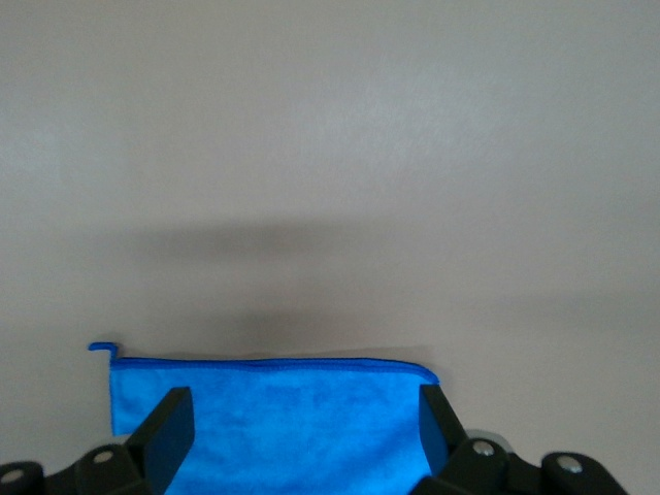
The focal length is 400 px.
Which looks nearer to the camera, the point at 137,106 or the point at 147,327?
the point at 137,106

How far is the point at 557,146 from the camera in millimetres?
313

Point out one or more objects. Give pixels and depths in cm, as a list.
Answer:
- blue cloth (278,423): 36.0 cm

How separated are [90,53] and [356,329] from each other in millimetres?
309

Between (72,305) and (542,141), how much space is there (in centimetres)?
41.8

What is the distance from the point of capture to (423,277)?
33.5cm

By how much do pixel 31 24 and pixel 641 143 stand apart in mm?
485

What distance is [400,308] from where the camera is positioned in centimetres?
34.0

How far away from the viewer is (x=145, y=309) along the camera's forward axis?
346 millimetres

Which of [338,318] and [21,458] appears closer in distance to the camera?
[338,318]

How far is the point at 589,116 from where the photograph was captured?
0.308m

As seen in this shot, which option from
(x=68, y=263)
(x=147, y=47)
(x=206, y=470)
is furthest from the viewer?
(x=206, y=470)

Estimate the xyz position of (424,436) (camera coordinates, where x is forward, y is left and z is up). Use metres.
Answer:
(0.141, -0.033, -0.066)

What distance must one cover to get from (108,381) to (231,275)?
6.08 inches

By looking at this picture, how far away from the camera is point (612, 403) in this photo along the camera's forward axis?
1.150 ft

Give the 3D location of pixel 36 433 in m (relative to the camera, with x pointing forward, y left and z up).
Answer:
(0.370, 0.277, -0.173)

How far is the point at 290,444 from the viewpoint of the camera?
36.3 centimetres

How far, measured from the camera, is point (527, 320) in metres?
0.339
